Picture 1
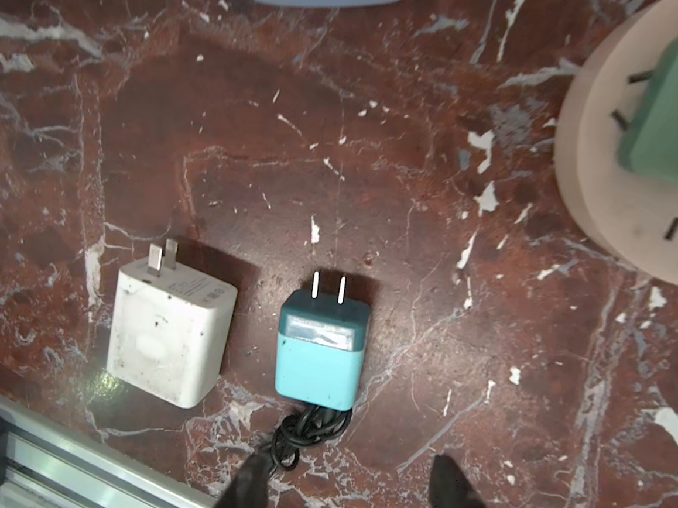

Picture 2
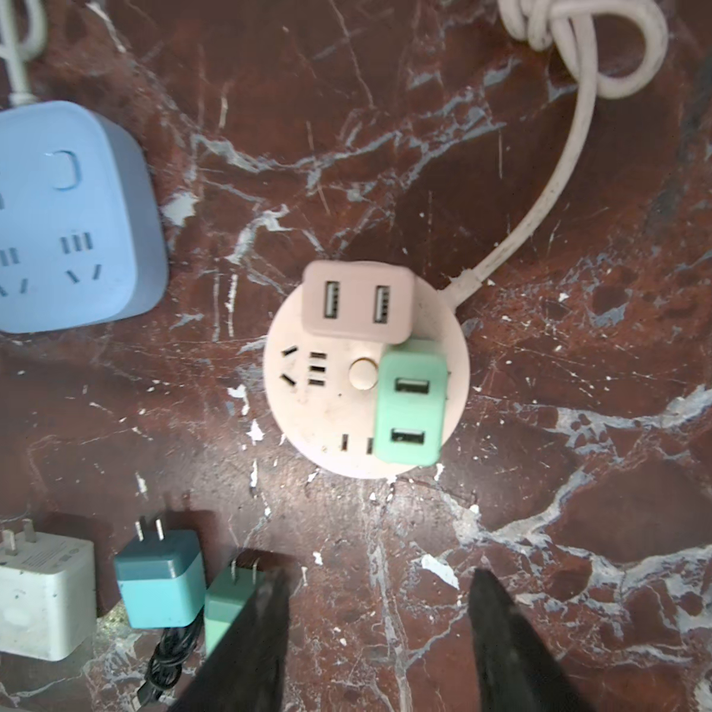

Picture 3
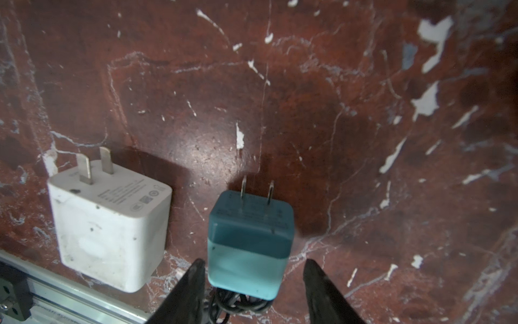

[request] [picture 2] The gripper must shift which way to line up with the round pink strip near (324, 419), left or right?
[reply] left
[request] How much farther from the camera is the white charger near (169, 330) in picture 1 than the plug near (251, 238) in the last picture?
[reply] 0.111 m
